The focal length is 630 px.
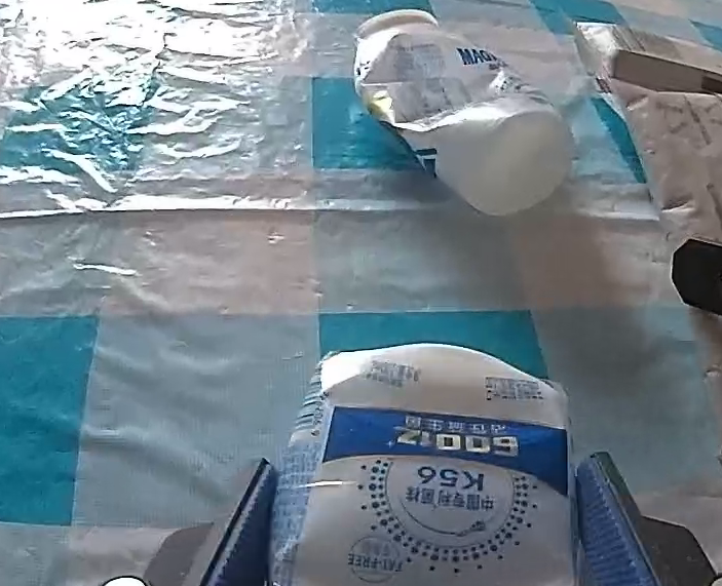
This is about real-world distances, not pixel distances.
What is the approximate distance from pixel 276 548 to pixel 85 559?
0.046 meters

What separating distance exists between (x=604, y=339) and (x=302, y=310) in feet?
0.267

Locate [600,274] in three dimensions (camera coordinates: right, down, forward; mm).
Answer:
(71, -6, 178)

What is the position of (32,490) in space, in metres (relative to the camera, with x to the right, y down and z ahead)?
(-0.074, 0.043, 0.122)

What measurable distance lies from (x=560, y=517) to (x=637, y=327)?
0.082 meters

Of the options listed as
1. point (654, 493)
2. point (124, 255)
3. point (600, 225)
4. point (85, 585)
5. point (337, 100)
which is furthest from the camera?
point (337, 100)

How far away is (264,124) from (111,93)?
0.063 m

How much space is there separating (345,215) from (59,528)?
11.5 centimetres

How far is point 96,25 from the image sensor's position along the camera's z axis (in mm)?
247

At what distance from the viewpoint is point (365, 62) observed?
20.8 centimetres

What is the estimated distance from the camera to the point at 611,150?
22.0cm

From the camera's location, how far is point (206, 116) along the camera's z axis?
20.8cm

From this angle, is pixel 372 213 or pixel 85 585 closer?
pixel 85 585

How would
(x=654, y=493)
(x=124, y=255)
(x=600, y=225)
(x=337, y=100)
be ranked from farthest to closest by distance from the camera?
(x=337, y=100), (x=600, y=225), (x=124, y=255), (x=654, y=493)

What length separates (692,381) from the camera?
15.6 cm

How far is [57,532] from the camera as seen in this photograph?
117 mm

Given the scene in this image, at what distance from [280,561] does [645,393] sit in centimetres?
10.5

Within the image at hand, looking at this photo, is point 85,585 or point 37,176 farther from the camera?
point 37,176

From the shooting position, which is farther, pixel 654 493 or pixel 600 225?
pixel 600 225

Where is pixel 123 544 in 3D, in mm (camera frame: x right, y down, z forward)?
(-50, 51, 117)

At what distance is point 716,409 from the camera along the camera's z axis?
146mm

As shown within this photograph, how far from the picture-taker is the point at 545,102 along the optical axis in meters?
0.179

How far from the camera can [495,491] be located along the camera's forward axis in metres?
0.106
